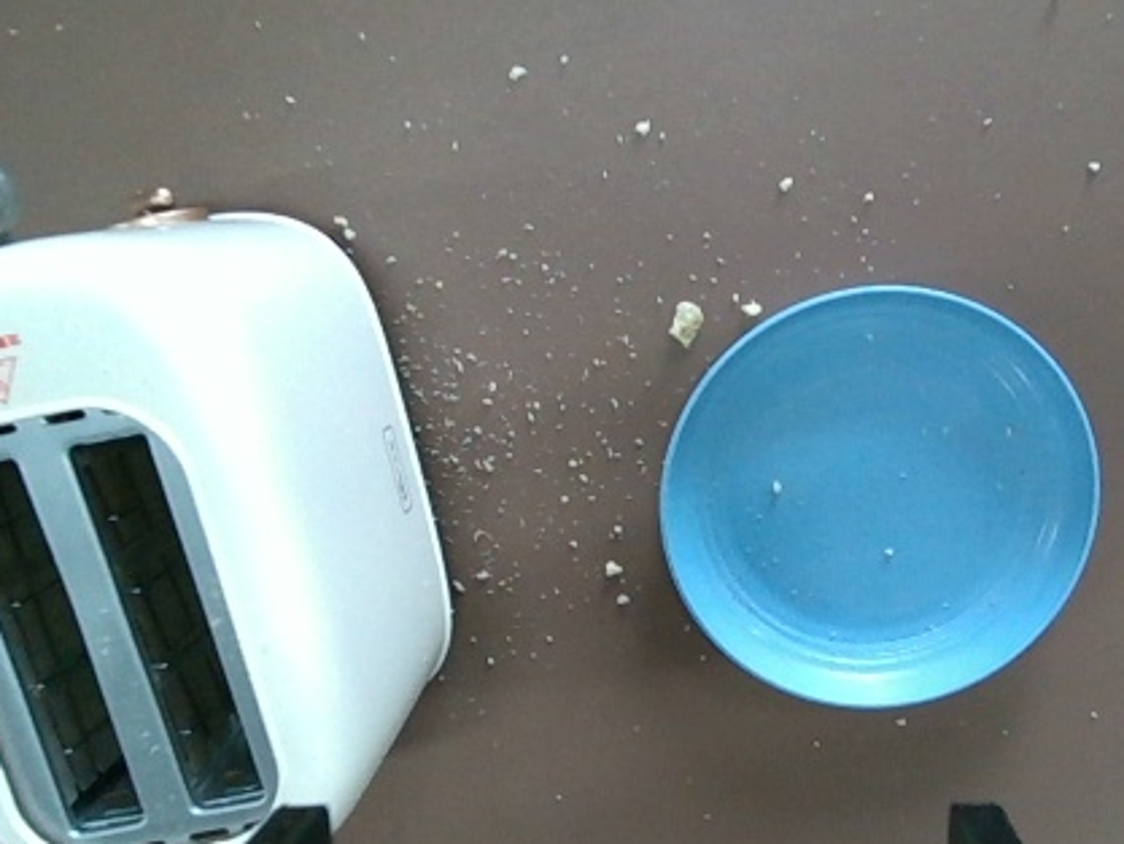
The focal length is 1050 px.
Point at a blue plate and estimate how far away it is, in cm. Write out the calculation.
Location: (882, 486)
Edge pixels: (661, 496), (1098, 496)
Size in pixels = 1098 - 661 = 437 px
True size: about 19.6 cm
Distance from the camera = focal length * true size / size in pixels = 1050 * 19.6 / 437 = 47.1 cm
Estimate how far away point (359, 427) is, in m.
0.404
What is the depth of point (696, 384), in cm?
47.7
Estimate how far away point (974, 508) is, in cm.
48.8
